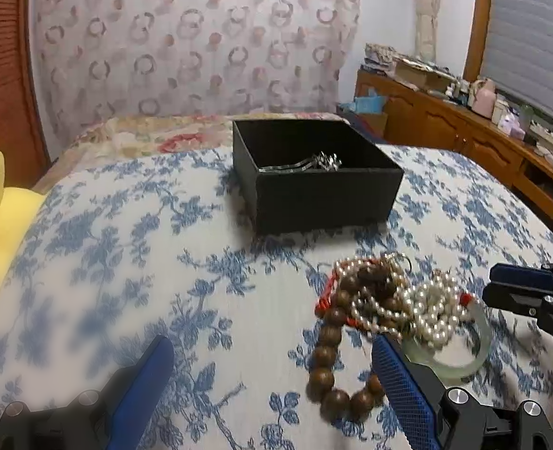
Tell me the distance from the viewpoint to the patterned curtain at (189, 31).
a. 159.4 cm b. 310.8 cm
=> a
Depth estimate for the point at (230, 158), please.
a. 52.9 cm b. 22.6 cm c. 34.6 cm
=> c
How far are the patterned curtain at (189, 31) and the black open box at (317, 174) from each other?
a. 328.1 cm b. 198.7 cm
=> b
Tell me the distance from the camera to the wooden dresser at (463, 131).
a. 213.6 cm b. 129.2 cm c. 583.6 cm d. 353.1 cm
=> b
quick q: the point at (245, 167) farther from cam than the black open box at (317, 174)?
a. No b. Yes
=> b
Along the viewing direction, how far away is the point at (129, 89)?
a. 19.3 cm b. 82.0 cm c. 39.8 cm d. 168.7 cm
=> d
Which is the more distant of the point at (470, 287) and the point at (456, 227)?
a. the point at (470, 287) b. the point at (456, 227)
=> b
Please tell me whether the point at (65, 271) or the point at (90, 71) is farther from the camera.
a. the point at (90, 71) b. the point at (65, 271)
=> a
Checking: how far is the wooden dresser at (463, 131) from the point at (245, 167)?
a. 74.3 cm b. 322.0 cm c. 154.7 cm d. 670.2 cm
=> c
